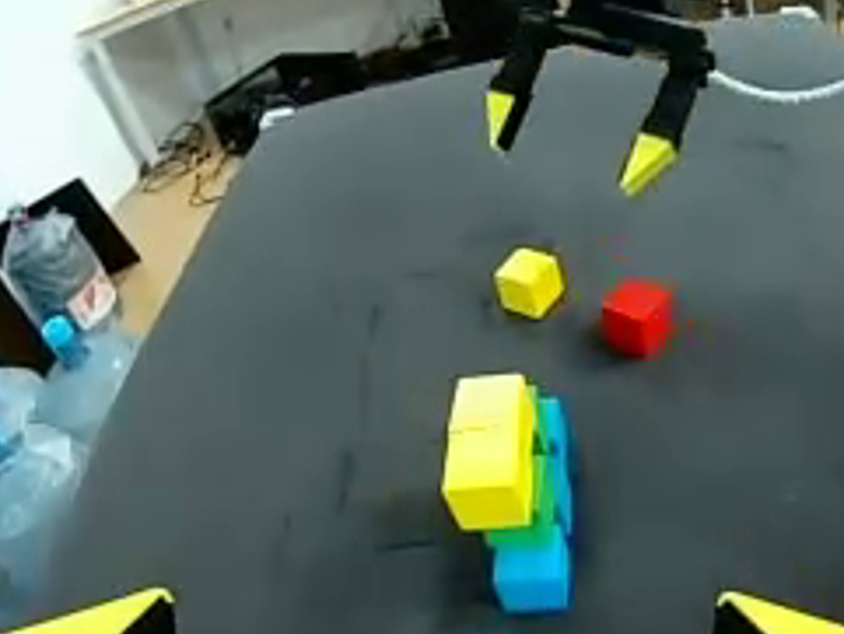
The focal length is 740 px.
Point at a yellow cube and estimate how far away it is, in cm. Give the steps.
Position in the image: (488, 460)
Opposite edges: (488, 429), (488, 530)
Span in the image = 530 - 429 = 101 px
True span ≈ 4.2 cm
Depth = focal length * true span / span in the image = 740 * 4.2 / 101 = 30.8 cm
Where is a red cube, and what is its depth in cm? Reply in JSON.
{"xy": [635, 317], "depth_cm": 41.6}
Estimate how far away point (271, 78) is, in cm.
298.1
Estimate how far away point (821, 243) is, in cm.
45.9
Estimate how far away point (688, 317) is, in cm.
44.5
